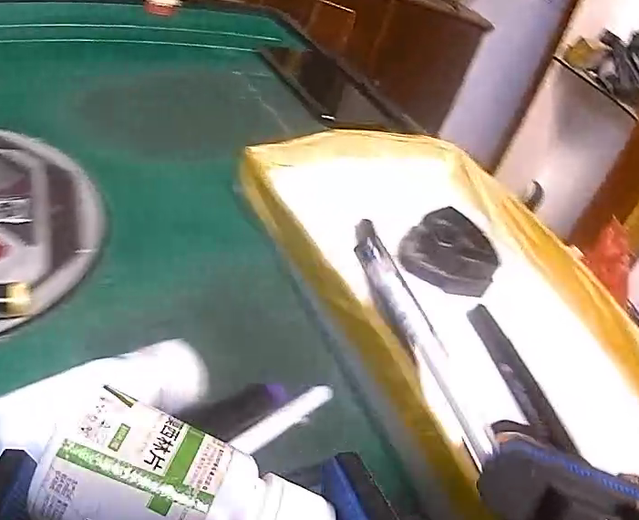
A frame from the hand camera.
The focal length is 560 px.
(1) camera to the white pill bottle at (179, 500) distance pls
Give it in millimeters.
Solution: 91 mm
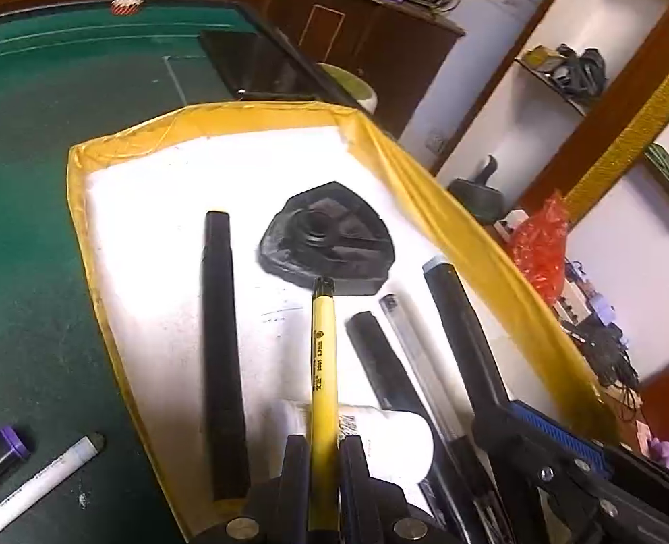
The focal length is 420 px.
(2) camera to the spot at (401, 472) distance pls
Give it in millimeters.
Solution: 135 mm
